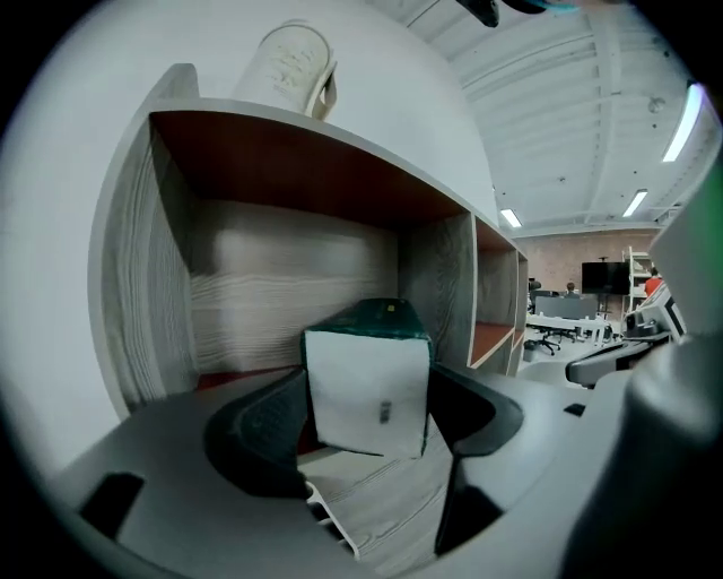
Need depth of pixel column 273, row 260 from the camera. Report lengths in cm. 18.6 centimetres
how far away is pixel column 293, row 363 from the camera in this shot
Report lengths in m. 0.198 metres
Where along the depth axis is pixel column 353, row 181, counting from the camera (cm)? 13.8 centimetres
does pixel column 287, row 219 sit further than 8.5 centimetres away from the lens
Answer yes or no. Yes
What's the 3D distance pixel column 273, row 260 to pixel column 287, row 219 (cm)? 5.3 centimetres
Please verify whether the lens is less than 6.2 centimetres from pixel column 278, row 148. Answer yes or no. No
